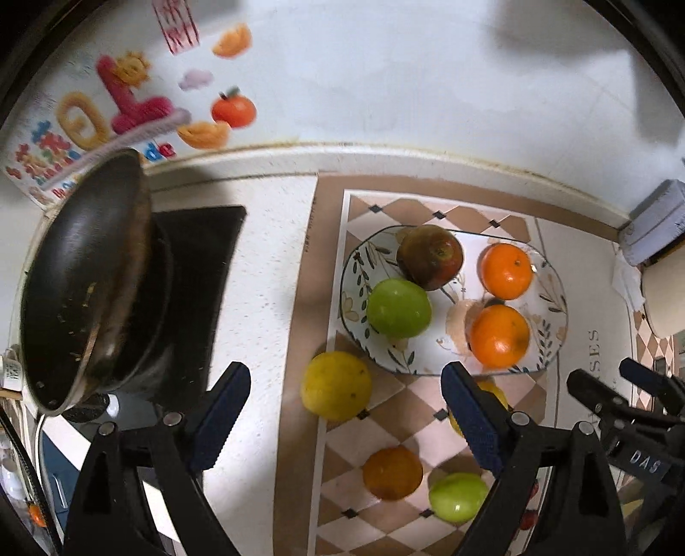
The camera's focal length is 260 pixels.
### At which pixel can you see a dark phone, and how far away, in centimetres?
no dark phone in view

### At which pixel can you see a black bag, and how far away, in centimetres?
can't see any black bag

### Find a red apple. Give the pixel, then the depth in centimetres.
(430, 257), 23cm

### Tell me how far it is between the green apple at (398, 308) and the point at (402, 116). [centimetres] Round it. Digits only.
22

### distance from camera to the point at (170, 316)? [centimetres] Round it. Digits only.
28

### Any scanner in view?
no

